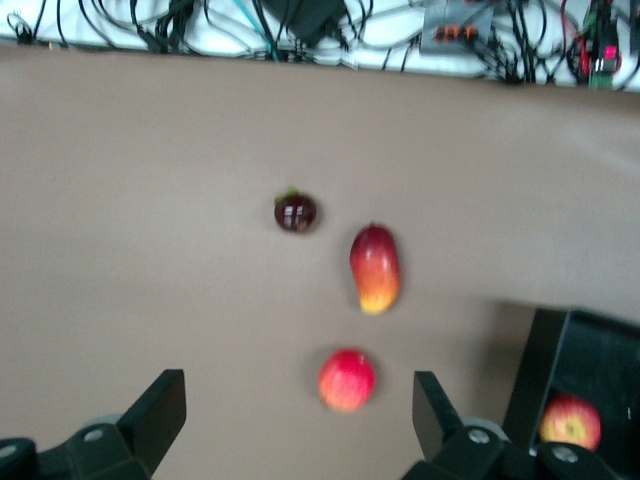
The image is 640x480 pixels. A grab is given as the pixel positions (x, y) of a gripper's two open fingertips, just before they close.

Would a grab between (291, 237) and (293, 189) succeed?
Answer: Yes

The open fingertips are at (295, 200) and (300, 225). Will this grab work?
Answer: No

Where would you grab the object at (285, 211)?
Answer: [[284, 237], [310, 190]]

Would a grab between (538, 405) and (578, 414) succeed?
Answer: No

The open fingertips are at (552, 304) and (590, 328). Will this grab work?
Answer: No

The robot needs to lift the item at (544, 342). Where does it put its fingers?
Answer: [[511, 388], [552, 402]]

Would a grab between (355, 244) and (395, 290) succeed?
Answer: No

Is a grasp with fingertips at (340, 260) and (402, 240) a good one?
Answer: Yes

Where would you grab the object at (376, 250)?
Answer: [[345, 275], [404, 259]]

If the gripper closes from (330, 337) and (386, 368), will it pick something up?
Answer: No

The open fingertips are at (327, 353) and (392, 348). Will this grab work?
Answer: No

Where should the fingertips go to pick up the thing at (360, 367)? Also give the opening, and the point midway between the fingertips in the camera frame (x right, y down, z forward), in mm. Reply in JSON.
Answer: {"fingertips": [[315, 370], [379, 384]], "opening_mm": 90, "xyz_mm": [33, 184, 535]}

